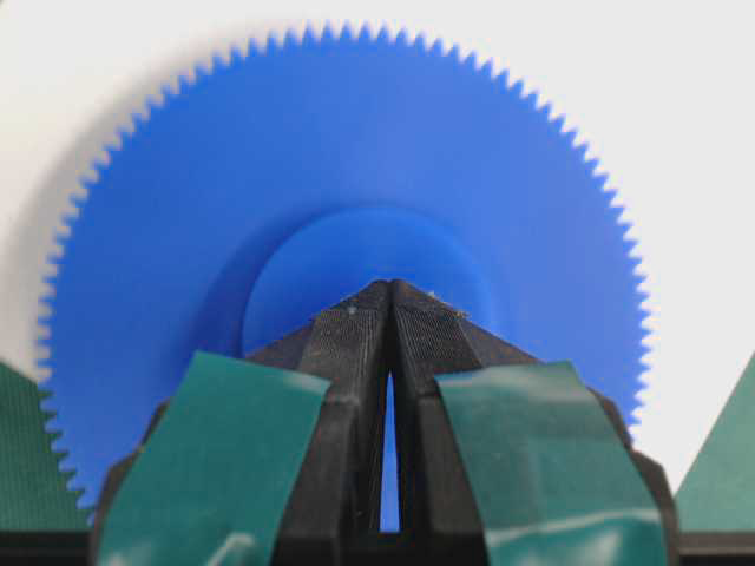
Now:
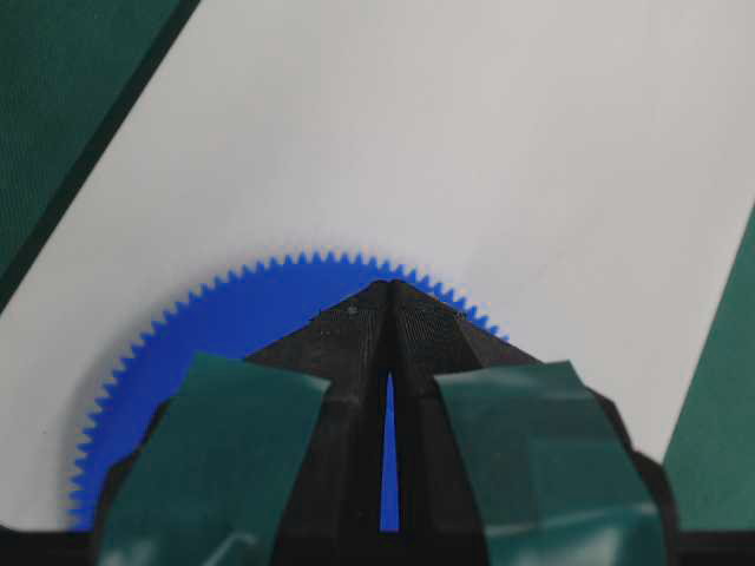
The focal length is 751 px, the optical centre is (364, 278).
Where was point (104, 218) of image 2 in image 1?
out of view
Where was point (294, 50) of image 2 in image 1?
out of view
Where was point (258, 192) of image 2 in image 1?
out of view
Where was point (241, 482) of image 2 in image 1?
on the gripper
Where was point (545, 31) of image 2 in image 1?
out of view
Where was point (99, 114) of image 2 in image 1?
out of view
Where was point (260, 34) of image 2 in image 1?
out of view
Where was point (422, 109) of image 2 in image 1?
out of view
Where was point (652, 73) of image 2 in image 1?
out of view
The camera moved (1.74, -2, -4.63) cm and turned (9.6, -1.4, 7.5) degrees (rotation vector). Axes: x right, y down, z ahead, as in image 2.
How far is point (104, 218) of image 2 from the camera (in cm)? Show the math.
Match in image 1: out of view, so can't triangulate
Depth by eye ≈ 25.7 cm
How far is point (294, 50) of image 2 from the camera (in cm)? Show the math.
Match in image 1: out of view, so can't triangulate
Depth by eye ≈ 28.0 cm
